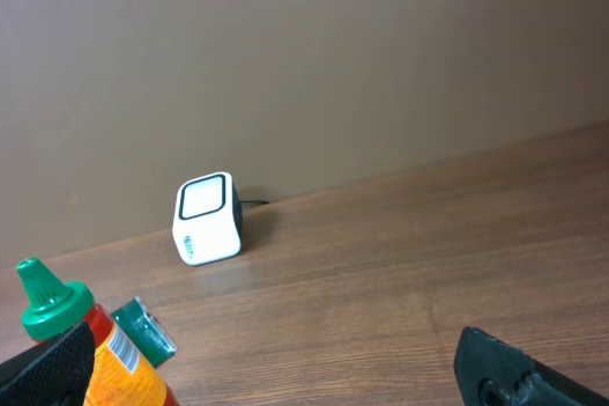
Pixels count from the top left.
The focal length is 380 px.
Distance from the claw tips to the green lid at (61, 302) is estimated at 17.7 centimetres.
Measured sideways from the fingers, the position of the green packet is 16.1 centimetres to the left.
The Euclidean distance from the gripper fingertips to the barcode is 19.5 centimetres.
The axial distance from the jaws to the green packet is 26.7 centimetres.
